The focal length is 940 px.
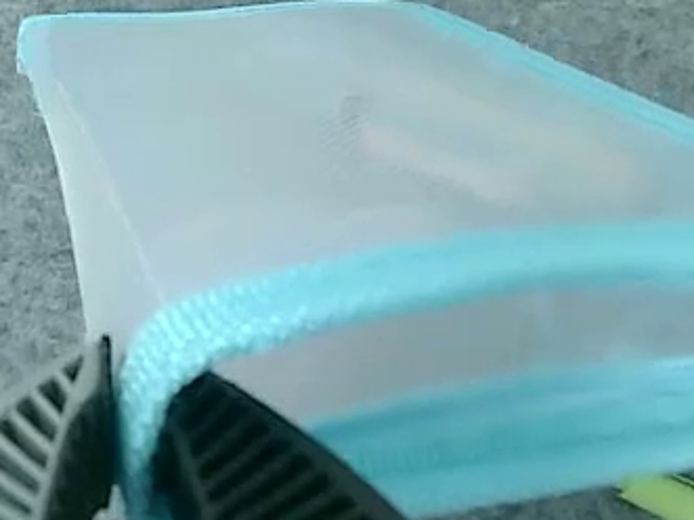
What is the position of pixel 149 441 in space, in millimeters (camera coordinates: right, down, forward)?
(-23, 22, 110)

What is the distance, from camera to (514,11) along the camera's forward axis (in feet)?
1.012

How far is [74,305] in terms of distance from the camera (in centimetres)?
26.5

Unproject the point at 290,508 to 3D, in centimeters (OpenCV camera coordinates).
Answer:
(-0.6, 2.5, 9.5)

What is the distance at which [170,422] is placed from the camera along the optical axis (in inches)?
4.30

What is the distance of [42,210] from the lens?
0.886 ft

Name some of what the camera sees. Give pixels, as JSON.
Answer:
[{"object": "pouch", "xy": [386, 227]}]

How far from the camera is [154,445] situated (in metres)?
0.111

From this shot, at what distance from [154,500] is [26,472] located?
0.78 inches

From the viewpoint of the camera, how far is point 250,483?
98 millimetres

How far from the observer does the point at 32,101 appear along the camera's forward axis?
27.7 cm

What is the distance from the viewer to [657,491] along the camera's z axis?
0.270 meters
